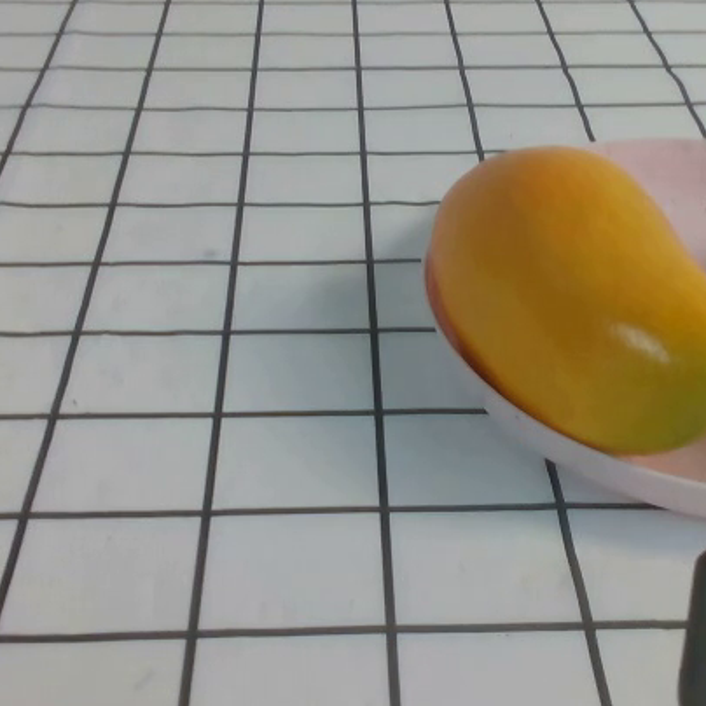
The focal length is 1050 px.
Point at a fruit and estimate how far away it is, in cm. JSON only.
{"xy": [568, 290], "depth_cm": 26.8}
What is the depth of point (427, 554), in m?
0.276
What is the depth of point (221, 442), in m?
0.307
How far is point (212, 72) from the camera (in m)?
0.491
